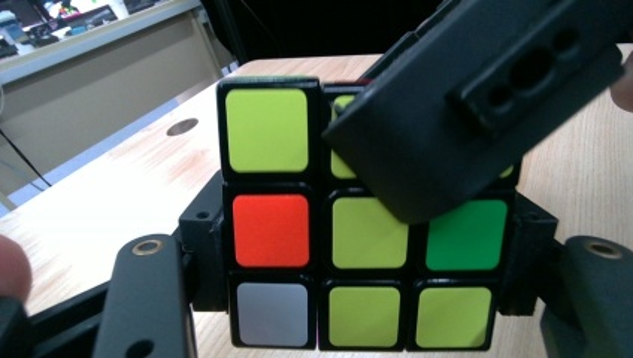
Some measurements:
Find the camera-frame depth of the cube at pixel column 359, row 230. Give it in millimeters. 71 mm
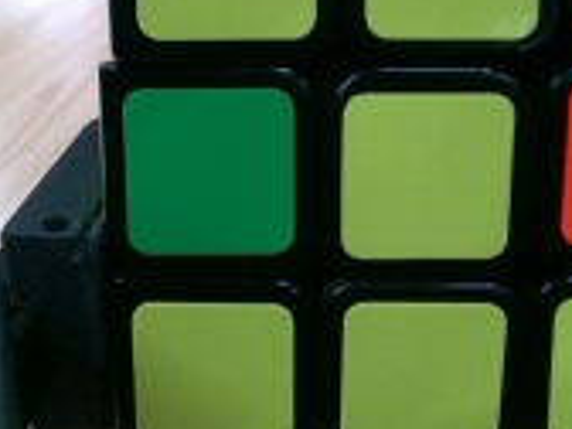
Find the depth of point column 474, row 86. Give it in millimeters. 70 mm
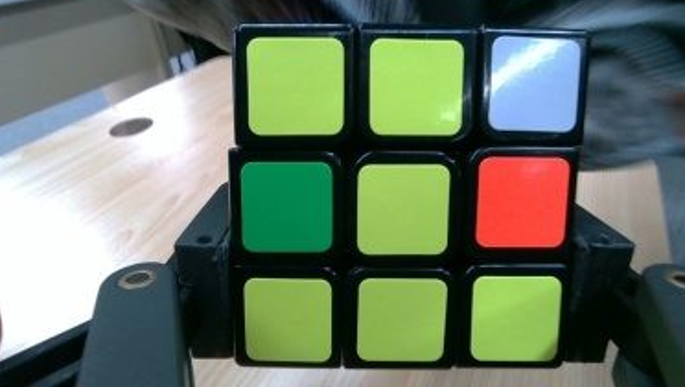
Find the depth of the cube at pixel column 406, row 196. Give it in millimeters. 73 mm
